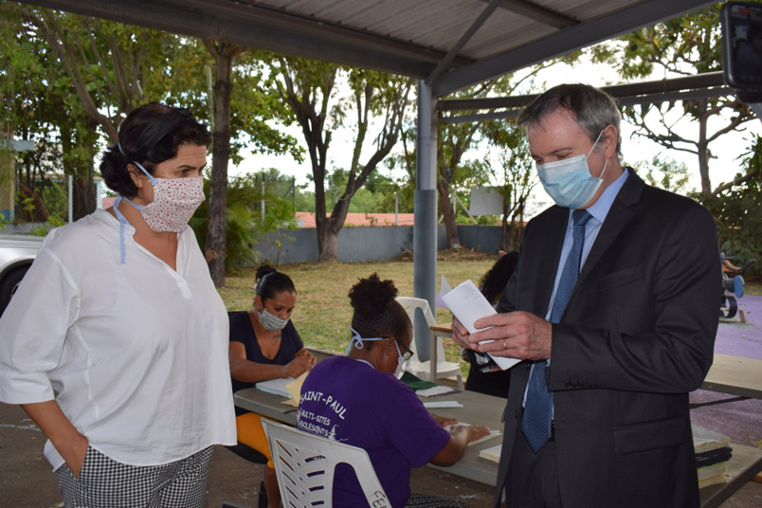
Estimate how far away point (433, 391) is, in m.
3.525
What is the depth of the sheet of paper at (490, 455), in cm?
245.1
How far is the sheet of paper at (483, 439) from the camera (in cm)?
274.2
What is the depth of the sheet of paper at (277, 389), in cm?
361.7
